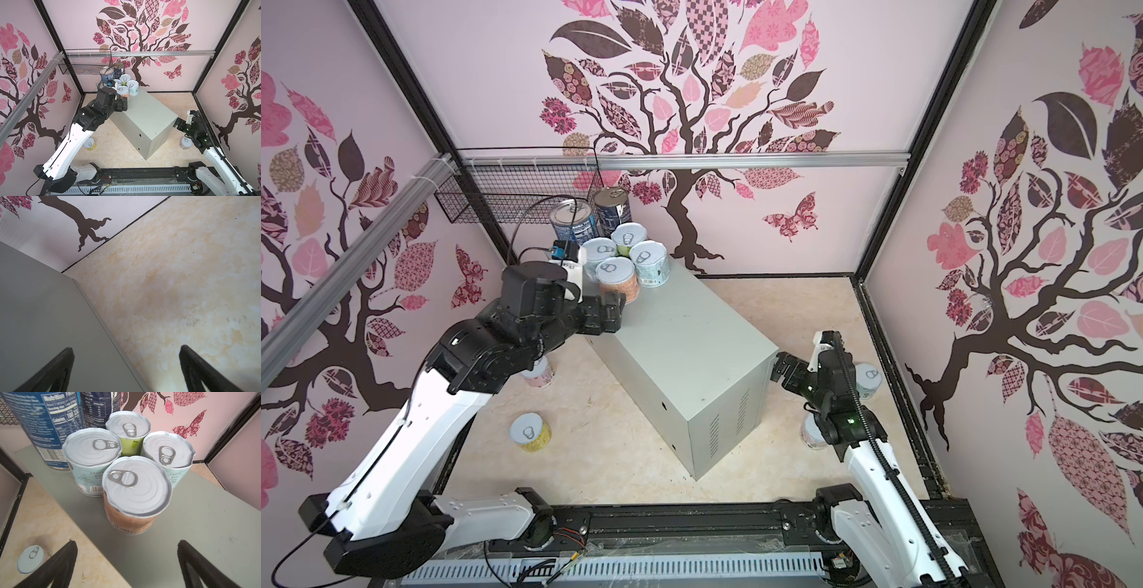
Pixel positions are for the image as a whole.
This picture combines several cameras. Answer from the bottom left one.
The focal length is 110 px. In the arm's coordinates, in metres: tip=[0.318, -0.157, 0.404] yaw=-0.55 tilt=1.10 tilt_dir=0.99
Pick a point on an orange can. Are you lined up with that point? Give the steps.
Orange can: at (130, 517)
Where the gripper would land if lowered straight down: (122, 555)
Offset right in the picture: about 0.004 m
Offset up in the picture: about 0.021 m
Picture right, in the arm's axes = (cos(yaw), sin(yaw)) = (cos(-0.55), sin(-0.55)) = (0.853, -0.523)
Picture up, in the arm's axes = (-sin(yaw), cos(yaw)) = (0.523, 0.853)
Move = offset right * picture right + offset up * picture up = 0.004 * (0.853, -0.523) + 0.021 * (0.523, 0.853) = (0.014, 0.016) m
Target = tip + move = (0.318, -0.157) + (0.014, 0.016) = (0.332, -0.141) m
Distance to move = sqrt(0.014^2 + 0.016^2) = 0.021 m
Lined up (within 0.02 m)? 0.021 >= 0.02, so no
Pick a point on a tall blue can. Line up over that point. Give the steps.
Tall blue can: at (47, 426)
Where the gripper would land if lowered straight down: (122, 555)
Offset right in the picture: about -0.095 m
Offset up in the picture: about 0.114 m
Picture right, in the arm's axes = (cos(yaw), sin(yaw)) = (cos(-0.55), sin(-0.55)) = (0.853, -0.523)
Picture up, in the arm's axes = (-sin(yaw), cos(yaw)) = (0.523, 0.853)
Move = offset right * picture right + offset up * picture up = -0.095 * (0.853, -0.523) + 0.114 * (0.523, 0.853) = (-0.021, 0.147) m
Target = tip + move = (0.318, -0.157) + (-0.021, 0.147) = (0.297, -0.010) m
Distance to move = sqrt((-0.021)^2 + 0.147^2) = 0.148 m
Lined up before the move (within 0.02 m)? 0.148 >= 0.02, so no
